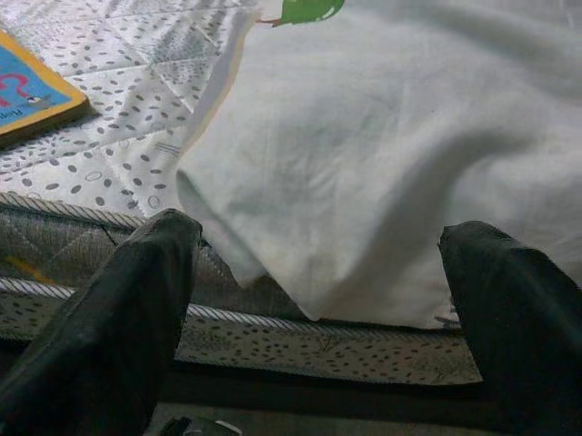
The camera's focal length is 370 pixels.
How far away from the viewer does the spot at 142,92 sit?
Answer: ~14.3 inches
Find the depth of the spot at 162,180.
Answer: ~11.7 inches
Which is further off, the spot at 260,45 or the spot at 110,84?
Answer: The spot at 110,84
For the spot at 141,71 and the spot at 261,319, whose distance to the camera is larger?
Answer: The spot at 141,71
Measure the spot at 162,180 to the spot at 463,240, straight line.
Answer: ~10.1 inches
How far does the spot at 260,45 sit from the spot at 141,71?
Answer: ~8.2 inches
